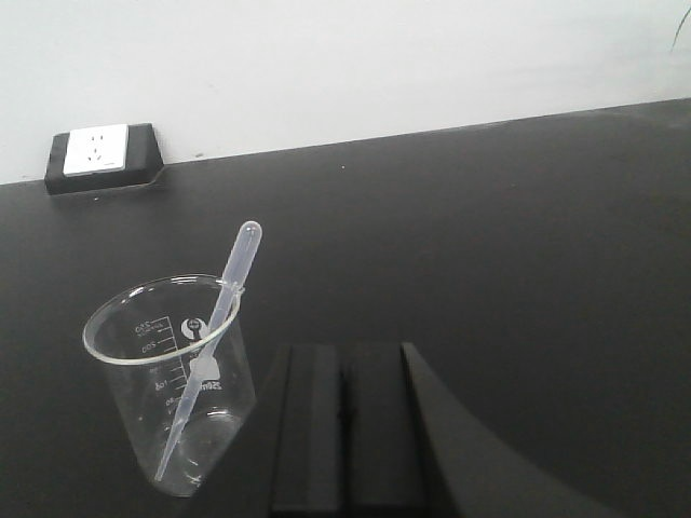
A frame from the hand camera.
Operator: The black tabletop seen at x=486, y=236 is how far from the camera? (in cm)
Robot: 51.2
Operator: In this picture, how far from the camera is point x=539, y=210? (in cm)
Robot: 55.2
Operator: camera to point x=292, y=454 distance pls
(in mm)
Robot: 78
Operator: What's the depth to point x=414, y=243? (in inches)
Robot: 20.3
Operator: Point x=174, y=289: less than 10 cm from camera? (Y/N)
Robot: N
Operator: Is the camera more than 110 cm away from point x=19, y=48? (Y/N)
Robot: N
